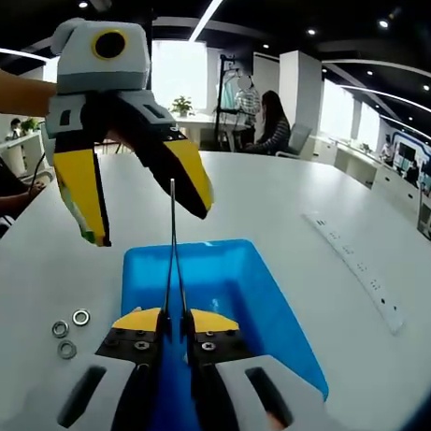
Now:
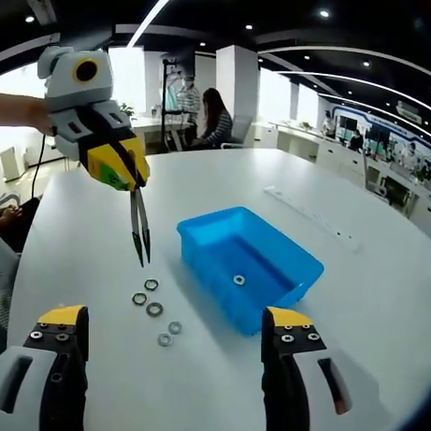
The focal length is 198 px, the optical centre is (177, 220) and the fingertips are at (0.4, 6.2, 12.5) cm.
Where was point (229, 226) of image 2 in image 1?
[222, 266]
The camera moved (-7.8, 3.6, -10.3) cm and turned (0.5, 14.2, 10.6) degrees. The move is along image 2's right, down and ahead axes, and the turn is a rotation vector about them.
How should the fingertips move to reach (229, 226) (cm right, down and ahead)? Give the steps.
Match in image 1: (222, 266)
Lens distortion: small
Without the rotation = (222, 266) rotated by (-0.5, -14.2, -10.6) degrees = (180, 262)
Disparity in x = 180 - 229 = -49 px
Pixels from centre = 180 - 177 = 3 px
Depth = (focal length * move right - pixels from centre * move ahead) / disparity = (198 * (-7.8) - 3 * (-10.3)) / (-49) = (-1544.4 - (-30.9)) / (-49) = -1513.5 / (-49) = 30.9 cm
Right of the camera ~ 8.4 cm
Down from the camera ~ 0.9 cm
From the fingertips = (right, down, depth) - fingertips = (8.4, 0.9, 30.9) - (0.4, 6.2, 12.5) = (8.0, -5.3, 18.4) cm
Between the fingers? no
